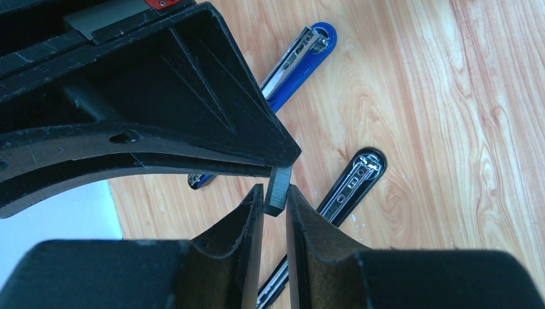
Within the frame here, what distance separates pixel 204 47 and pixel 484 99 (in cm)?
25.7

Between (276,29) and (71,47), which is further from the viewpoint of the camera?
(276,29)

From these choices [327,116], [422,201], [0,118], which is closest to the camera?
[0,118]

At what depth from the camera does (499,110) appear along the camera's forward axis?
247 millimetres

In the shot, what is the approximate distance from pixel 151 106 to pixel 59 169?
0.136ft

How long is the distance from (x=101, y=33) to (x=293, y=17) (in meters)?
0.28

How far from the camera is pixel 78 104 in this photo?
0.08m

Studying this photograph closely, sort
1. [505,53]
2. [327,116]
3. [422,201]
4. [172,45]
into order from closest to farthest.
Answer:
1. [172,45]
2. [505,53]
3. [422,201]
4. [327,116]

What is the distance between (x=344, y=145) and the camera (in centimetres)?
32.1

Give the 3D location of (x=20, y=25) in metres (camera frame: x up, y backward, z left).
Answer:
(0.038, -0.080, 0.075)

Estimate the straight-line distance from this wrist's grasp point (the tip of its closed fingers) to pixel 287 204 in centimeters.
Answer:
3.2

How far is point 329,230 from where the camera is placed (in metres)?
0.09

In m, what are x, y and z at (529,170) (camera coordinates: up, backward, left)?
(-0.012, -0.242, -0.222)

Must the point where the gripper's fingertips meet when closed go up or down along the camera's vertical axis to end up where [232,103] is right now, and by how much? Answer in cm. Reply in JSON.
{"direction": "up", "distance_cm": 4.1}

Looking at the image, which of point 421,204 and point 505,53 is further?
point 421,204

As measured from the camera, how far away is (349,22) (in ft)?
0.98

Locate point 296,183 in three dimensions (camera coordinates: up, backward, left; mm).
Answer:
(-33, -358, -25)

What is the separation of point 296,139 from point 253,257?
286 mm

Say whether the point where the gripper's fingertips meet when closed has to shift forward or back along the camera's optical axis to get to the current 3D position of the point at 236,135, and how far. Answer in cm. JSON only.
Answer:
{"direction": "back", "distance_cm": 3.1}

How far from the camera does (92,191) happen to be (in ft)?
1.87

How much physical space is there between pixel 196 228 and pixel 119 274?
459 mm

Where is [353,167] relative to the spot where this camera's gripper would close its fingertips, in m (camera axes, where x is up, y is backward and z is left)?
(0.006, -0.152, -0.083)

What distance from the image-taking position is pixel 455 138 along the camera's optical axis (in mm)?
266

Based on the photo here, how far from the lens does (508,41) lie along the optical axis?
0.24m

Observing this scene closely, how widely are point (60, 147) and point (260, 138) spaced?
72 millimetres

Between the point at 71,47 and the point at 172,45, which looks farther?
the point at 172,45

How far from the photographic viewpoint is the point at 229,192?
416 millimetres
